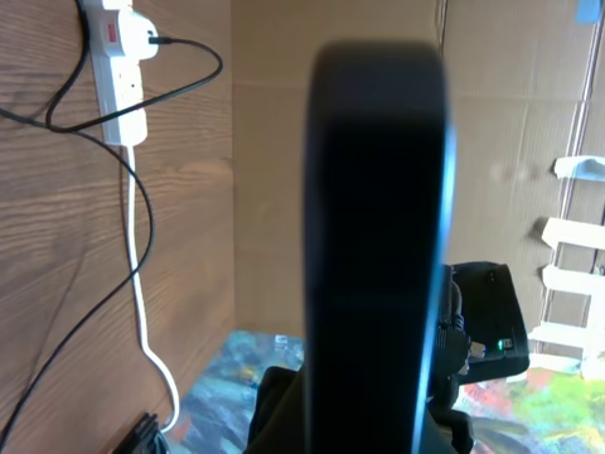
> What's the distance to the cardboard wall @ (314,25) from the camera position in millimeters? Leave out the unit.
863
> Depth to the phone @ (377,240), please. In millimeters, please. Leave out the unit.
45
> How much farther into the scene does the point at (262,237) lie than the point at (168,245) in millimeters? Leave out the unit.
307
